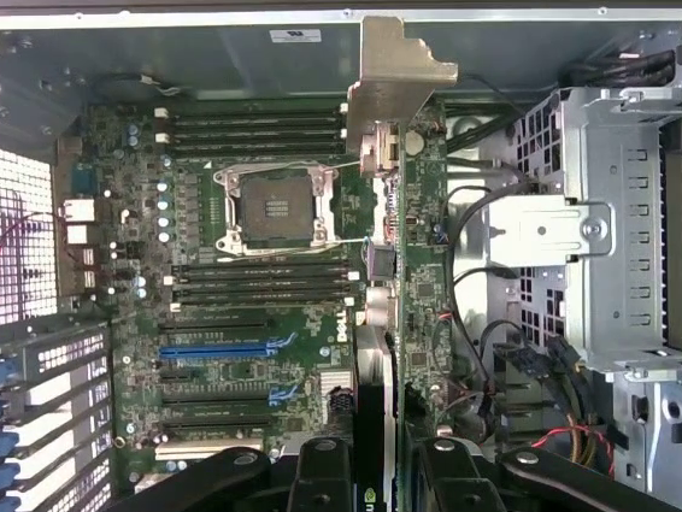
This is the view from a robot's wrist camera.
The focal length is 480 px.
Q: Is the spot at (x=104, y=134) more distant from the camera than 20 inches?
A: no
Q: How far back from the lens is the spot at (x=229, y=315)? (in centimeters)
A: 40 centimeters
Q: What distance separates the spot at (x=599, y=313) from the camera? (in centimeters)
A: 32 centimeters
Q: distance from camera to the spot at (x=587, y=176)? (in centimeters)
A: 32 centimeters
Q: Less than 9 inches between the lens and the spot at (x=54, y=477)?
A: no
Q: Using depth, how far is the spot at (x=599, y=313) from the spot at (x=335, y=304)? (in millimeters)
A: 198 millimeters
